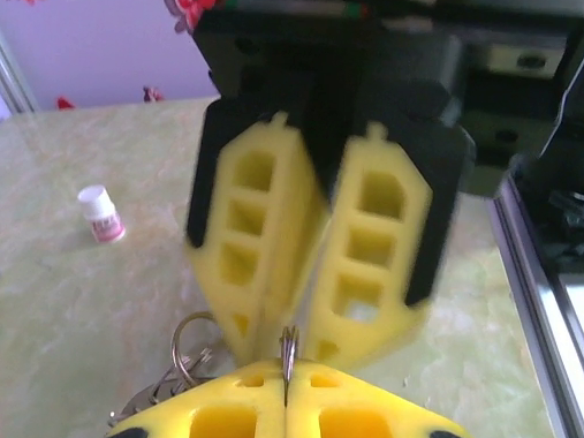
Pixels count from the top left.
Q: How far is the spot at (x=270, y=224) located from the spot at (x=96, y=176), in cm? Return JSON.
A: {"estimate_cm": 49.0}
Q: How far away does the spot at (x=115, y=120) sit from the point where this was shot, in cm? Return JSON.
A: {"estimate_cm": 66.5}
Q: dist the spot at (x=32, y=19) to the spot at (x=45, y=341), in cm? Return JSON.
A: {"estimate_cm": 59.0}
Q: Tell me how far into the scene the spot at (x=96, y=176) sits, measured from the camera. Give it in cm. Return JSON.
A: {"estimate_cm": 53.9}
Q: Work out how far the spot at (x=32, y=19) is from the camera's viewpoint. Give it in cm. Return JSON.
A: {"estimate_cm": 70.1}
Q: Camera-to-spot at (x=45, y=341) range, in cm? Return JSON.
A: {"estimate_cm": 34.3}
